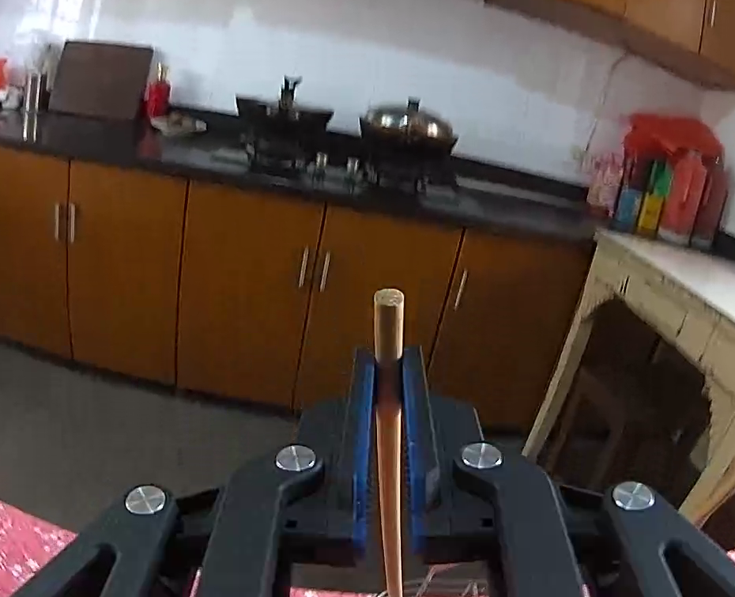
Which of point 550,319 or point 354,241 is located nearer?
point 354,241

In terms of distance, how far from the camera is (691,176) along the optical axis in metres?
1.400

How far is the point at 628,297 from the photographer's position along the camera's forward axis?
41.94 inches

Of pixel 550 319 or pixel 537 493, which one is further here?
pixel 550 319

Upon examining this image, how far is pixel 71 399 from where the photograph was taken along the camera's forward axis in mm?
1255

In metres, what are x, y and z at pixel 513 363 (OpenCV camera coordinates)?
(0.441, 0.204, 1.439)

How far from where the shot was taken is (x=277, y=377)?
4.652ft

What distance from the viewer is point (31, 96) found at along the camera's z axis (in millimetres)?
1442

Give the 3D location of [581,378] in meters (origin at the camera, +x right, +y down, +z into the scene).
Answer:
(0.572, 0.228, 1.221)

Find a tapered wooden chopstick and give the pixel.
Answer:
[390,485]

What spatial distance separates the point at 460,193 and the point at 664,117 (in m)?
1.008

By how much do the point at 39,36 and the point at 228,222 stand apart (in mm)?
1261

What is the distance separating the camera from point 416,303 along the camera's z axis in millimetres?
1336

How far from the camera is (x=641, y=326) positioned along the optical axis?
137.5 centimetres

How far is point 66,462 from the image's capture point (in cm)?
102.7

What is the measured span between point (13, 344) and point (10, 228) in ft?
1.439

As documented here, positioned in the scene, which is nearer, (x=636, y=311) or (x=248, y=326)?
(x=636, y=311)

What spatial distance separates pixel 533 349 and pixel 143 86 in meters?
1.595
